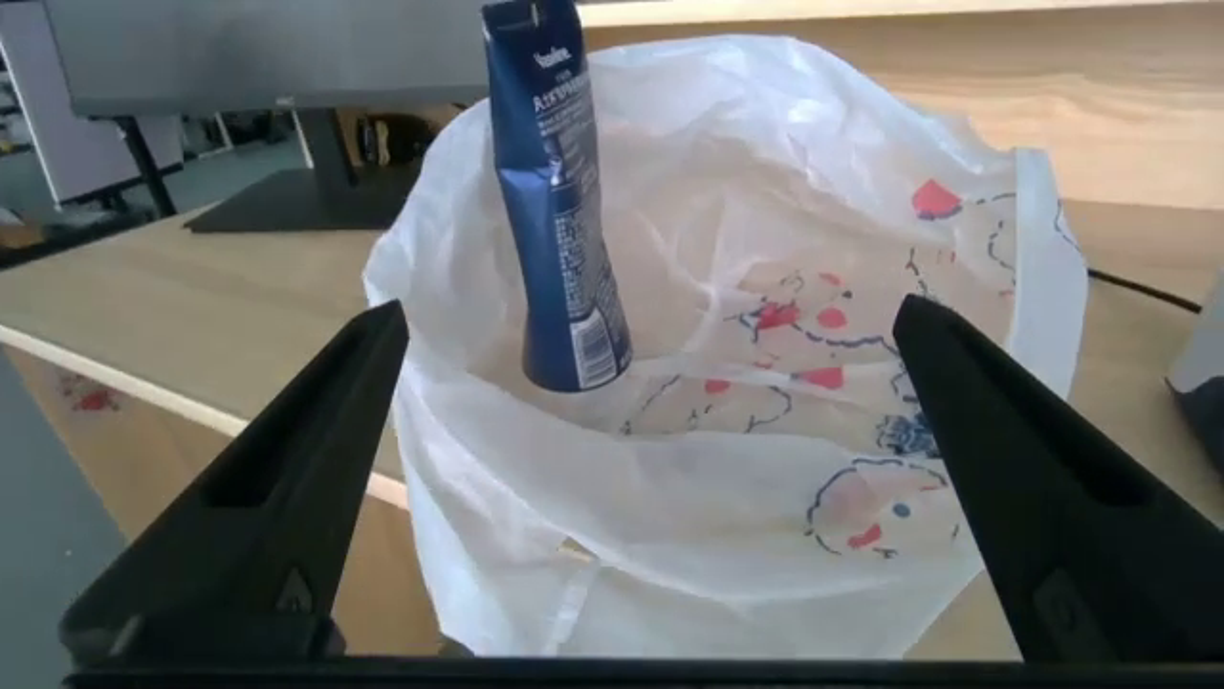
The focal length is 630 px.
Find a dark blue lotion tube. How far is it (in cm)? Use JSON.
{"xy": [542, 106], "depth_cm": 20.4}
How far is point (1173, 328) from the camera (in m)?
0.384
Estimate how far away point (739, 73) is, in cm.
30.8
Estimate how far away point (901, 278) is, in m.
0.343
